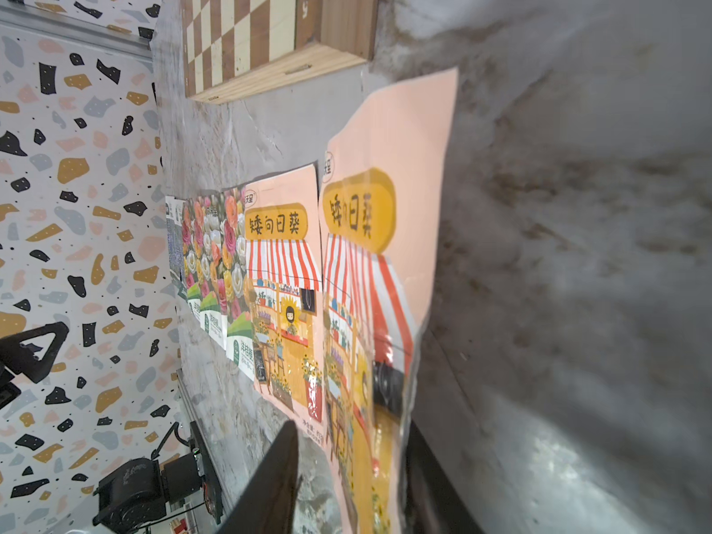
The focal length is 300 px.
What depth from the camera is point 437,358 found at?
12.1cm

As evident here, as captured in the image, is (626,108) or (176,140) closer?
(626,108)

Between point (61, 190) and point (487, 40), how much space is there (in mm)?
842

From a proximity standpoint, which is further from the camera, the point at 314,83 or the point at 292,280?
the point at 292,280

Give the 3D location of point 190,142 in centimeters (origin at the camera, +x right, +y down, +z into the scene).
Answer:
(-23.3, -16.4, 41.4)

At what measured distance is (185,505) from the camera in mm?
521

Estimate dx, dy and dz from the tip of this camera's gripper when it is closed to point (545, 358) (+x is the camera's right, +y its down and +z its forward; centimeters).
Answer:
(5.8, -2.5, -0.5)

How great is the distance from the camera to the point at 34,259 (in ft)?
1.969

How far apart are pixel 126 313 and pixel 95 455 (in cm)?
33.2

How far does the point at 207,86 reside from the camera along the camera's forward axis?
0.226 metres

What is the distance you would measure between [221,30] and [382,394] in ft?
0.742

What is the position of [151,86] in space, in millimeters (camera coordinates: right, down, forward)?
(-473, -389, 675)

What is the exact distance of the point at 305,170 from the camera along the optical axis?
0.184m

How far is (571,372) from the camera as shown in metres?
0.086

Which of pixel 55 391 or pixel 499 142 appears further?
pixel 55 391

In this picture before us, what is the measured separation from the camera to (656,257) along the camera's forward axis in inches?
2.79

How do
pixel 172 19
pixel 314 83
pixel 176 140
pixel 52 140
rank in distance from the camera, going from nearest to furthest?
pixel 314 83, pixel 172 19, pixel 176 140, pixel 52 140

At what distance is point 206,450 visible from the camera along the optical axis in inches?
21.64

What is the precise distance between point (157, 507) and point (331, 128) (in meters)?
0.625

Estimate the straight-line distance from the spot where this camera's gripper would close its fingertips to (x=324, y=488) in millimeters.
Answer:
145

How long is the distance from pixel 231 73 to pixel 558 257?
201 millimetres

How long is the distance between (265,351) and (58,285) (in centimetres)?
68.3

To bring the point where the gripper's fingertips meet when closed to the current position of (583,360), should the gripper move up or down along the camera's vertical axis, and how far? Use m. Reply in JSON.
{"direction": "up", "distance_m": 0.026}

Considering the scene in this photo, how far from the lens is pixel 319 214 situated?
17.5 cm

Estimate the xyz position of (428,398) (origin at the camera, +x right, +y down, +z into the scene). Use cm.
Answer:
(3.0, 5.2, 12.7)

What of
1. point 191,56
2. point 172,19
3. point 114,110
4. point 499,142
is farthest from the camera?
point 114,110

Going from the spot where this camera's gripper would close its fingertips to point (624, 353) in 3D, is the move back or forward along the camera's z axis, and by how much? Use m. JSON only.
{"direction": "back", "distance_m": 0.019}
